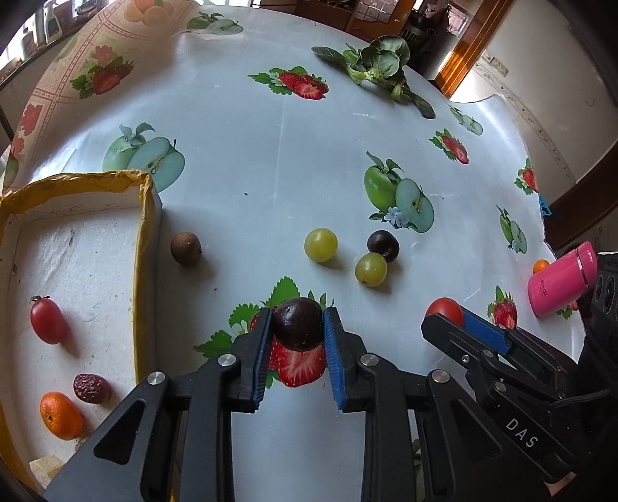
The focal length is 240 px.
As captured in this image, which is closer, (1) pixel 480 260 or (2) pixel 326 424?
(2) pixel 326 424

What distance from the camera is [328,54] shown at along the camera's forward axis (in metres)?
0.26

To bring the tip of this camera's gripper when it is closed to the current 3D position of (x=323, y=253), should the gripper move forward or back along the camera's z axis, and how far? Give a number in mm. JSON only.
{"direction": "forward", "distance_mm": 32}

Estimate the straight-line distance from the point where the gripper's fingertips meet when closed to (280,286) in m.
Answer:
0.04

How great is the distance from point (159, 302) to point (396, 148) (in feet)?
0.91

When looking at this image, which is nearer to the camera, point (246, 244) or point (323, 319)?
point (323, 319)

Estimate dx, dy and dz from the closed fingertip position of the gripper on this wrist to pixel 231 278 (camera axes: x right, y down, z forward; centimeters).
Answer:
(-4.4, -1.8, 2.5)

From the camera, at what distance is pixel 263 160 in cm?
19.0

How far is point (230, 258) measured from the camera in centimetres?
16.1

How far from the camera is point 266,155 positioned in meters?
0.19

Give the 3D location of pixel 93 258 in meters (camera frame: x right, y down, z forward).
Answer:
(-0.153, 0.004, 0.130)

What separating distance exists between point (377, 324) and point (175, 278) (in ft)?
0.49

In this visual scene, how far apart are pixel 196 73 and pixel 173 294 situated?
9.38 inches

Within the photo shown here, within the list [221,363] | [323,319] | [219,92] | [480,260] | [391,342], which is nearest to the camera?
[221,363]

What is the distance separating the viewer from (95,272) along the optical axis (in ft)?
0.42

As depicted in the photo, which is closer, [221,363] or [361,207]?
[221,363]

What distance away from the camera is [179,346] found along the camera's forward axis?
12.9 cm

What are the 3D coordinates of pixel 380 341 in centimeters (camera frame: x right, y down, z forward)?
(6.2, 6.6, 16.1)

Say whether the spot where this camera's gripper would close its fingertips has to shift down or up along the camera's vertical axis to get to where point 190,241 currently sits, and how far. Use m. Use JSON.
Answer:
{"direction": "up", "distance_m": 0.042}

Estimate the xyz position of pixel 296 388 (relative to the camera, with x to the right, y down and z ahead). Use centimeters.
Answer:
(-0.1, 8.7, 13.6)

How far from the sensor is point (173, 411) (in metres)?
0.06

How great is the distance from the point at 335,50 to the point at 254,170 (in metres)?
0.29

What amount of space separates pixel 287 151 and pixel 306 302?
0.14 meters

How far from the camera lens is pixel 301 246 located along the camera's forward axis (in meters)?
0.18

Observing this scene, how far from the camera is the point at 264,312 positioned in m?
0.11

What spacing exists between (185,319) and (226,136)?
6.12 inches

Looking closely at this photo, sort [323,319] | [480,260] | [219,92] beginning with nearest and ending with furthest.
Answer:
[323,319] < [219,92] < [480,260]
